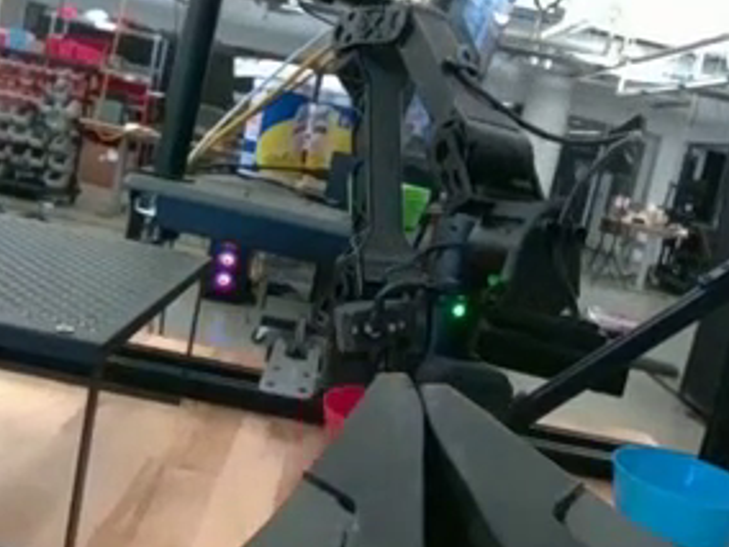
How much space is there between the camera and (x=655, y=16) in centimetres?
442.2

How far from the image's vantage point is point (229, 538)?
0.504 meters

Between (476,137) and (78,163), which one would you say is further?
(78,163)

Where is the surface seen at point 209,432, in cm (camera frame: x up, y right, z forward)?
(-12.6, -12.3, 65.5)

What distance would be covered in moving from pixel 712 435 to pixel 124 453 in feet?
1.859

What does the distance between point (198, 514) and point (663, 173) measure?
4.392m

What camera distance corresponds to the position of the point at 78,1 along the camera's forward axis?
4746 millimetres

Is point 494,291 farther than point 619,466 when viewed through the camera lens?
No

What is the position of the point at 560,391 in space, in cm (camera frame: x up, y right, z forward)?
(-10.8, 17.9, 76.2)

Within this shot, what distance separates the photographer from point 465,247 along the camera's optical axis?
591 millimetres

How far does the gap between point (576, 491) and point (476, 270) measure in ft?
1.702

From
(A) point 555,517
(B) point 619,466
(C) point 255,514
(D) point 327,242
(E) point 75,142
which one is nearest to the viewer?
(A) point 555,517

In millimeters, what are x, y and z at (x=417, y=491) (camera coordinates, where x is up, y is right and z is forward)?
(-20, 5, 75)

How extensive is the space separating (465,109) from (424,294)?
0.145 m

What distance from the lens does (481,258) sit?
0.586 metres

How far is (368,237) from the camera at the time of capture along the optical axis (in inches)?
28.81

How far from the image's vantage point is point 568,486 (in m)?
0.075

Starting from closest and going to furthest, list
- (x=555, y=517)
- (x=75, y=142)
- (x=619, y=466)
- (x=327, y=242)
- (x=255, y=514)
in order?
(x=555, y=517), (x=255, y=514), (x=619, y=466), (x=327, y=242), (x=75, y=142)

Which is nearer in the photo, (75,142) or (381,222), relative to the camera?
(381,222)

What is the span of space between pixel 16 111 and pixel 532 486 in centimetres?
471.8

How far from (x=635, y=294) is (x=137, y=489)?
12.171 ft

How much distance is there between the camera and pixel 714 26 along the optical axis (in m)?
4.371

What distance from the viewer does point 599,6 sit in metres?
4.469
